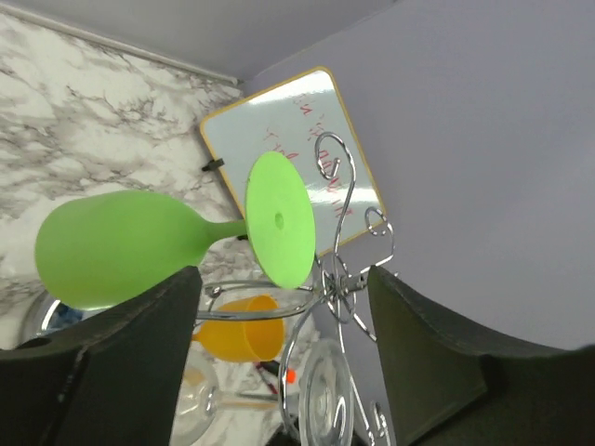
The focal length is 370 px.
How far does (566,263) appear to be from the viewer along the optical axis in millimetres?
689

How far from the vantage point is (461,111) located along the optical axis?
0.72 metres

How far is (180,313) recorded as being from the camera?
0.12 metres

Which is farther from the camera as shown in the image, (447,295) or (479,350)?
(447,295)

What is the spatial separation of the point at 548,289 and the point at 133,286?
30.31 inches

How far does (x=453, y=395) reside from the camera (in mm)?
69

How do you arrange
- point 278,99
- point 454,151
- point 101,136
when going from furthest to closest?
point 454,151 → point 278,99 → point 101,136

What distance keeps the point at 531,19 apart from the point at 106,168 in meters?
0.76

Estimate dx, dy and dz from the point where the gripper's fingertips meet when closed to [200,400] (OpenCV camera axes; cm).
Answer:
(-5.6, 9.0, 7.9)

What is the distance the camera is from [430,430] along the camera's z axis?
0.266 ft

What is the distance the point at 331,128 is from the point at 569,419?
2.376ft

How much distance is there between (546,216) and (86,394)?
31.71 inches

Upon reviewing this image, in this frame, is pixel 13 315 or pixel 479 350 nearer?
pixel 479 350

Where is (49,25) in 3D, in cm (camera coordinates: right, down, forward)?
(-33.6, -27.0, 48.2)

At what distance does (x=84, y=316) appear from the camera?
40.0cm

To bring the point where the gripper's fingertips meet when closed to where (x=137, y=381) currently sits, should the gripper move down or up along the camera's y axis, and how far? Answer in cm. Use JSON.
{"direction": "down", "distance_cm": 2.0}

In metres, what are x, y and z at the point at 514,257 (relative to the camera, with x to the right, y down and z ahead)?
(0.431, 0.061, 0.728)

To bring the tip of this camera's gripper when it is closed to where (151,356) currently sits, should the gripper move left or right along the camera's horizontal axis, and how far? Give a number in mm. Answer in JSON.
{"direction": "left", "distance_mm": 34}

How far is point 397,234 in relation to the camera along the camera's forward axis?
0.83 metres

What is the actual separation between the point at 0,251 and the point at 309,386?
0.36 metres

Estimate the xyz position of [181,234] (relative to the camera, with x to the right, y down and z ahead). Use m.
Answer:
(-0.074, 0.004, 0.226)

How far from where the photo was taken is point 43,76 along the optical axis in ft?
1.49

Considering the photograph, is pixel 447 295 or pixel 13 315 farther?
pixel 447 295

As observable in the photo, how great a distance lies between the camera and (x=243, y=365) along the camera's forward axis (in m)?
0.64

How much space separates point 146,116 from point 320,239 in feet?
1.31

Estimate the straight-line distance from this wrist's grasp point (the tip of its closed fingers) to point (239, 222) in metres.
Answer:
0.08

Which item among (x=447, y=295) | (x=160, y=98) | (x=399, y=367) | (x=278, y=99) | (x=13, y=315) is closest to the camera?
(x=399, y=367)
